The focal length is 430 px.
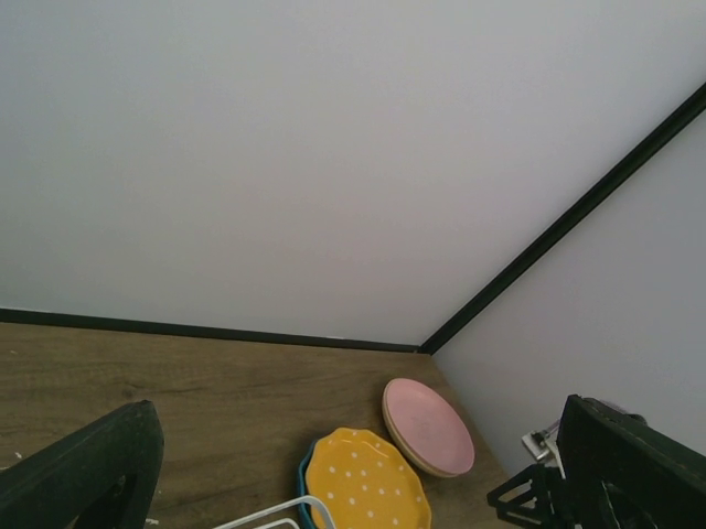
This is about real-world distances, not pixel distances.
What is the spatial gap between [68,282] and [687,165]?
1.068 m

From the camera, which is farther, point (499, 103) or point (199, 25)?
point (499, 103)

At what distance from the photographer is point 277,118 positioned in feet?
1.588

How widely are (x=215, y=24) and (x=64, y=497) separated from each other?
1.383ft

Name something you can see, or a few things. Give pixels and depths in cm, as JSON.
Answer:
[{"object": "pale-orange plate", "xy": [410, 443], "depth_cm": 74.4}]

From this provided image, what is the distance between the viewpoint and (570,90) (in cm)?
68.1

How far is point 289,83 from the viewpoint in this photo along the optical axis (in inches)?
18.15

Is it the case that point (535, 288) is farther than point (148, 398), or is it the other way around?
point (535, 288)

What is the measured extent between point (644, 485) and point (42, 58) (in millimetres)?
462

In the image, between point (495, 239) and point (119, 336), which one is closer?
point (119, 336)

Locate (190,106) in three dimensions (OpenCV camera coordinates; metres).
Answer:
(-0.168, -0.162, 0.430)

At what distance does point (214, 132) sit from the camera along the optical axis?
0.462 m

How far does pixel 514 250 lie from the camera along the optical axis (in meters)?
0.986

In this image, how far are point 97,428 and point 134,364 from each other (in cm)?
51.9

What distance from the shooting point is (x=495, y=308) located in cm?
104.5

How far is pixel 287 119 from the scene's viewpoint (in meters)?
0.491

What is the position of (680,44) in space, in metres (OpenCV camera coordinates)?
(0.546, -0.379, 0.724)

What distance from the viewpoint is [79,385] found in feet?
1.543
